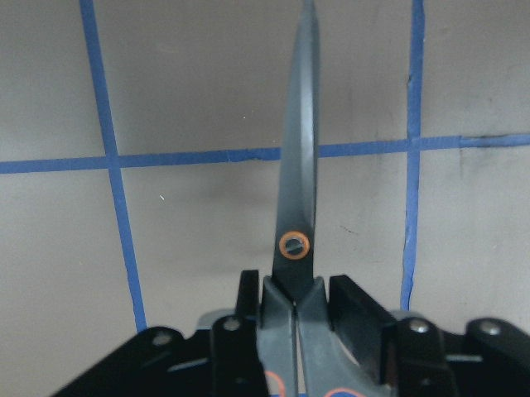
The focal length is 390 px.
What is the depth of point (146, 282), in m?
0.327
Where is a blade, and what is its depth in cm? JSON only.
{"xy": [291, 270], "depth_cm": 13.9}
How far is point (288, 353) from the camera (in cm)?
12.6
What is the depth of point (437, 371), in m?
0.087
